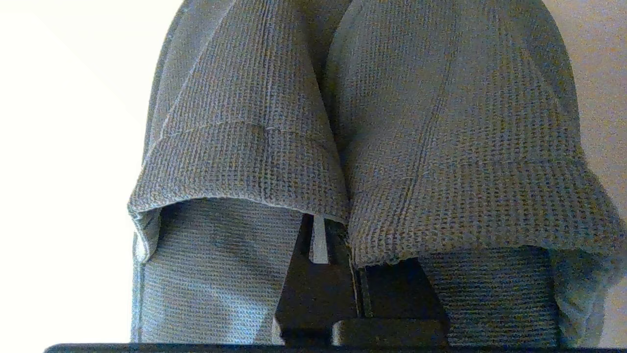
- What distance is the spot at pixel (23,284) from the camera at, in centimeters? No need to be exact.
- about 22 cm
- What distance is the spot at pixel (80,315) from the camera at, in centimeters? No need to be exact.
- about 21 cm
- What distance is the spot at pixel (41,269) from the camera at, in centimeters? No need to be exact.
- about 22 cm
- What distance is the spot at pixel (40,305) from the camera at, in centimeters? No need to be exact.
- about 22 cm
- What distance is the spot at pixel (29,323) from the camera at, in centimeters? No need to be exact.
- about 22 cm
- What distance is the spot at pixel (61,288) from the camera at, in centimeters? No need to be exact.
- about 22 cm
